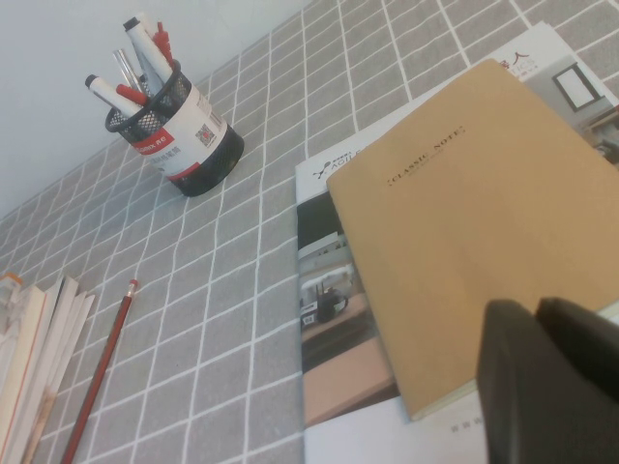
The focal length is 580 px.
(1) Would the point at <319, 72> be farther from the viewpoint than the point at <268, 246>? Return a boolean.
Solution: True
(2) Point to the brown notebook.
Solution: <455, 213>
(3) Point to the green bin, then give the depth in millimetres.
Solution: Not visible.
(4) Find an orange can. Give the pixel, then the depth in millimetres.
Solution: Not in frame.
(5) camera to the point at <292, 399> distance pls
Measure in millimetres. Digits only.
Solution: 334
